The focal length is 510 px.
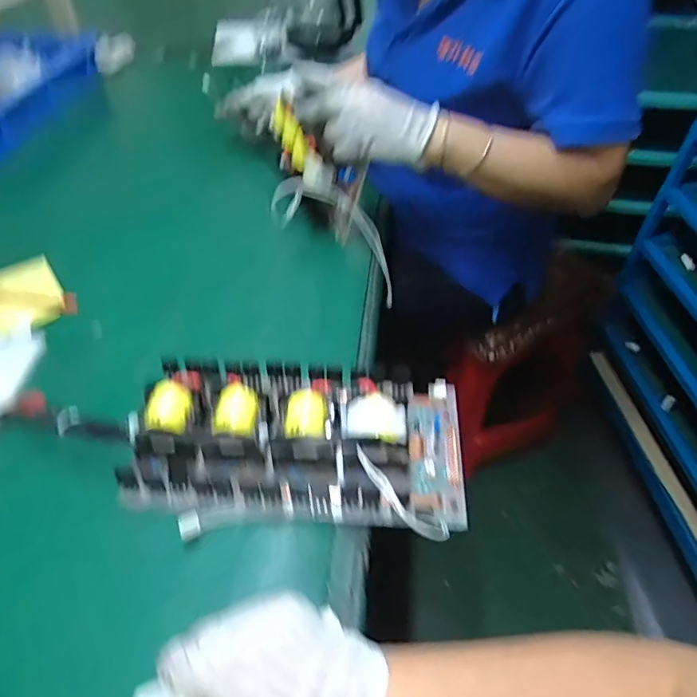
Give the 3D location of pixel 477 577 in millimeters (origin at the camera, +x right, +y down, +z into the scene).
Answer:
(270, 480, 1063)

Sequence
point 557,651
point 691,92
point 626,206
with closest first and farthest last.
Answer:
point 557,651, point 691,92, point 626,206

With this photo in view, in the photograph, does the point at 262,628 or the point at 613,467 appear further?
the point at 613,467

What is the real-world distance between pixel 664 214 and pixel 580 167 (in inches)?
24.84

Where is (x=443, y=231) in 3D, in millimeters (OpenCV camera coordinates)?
(149, -184, 800)

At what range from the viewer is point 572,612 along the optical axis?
1038 millimetres

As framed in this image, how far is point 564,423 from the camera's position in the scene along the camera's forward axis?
1272 millimetres

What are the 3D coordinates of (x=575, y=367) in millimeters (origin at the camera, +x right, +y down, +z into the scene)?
(587, 49, 1314)

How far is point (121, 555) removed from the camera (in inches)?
15.54

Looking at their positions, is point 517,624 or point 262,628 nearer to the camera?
point 262,628

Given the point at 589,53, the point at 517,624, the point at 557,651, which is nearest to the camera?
the point at 557,651

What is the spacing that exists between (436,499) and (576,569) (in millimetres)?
856

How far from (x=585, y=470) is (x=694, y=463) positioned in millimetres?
235

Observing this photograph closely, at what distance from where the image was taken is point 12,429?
461mm

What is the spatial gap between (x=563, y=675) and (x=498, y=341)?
2.203 ft

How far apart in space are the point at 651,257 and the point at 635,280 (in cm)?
6.1

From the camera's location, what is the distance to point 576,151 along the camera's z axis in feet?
1.877

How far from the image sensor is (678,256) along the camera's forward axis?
3.584ft

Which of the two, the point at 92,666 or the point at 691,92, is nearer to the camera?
the point at 92,666

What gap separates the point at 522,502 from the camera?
116.4 cm

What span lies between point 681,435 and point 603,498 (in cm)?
23.4

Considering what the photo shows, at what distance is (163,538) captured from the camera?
40.0cm

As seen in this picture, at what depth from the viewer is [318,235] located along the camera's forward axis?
69.8 centimetres
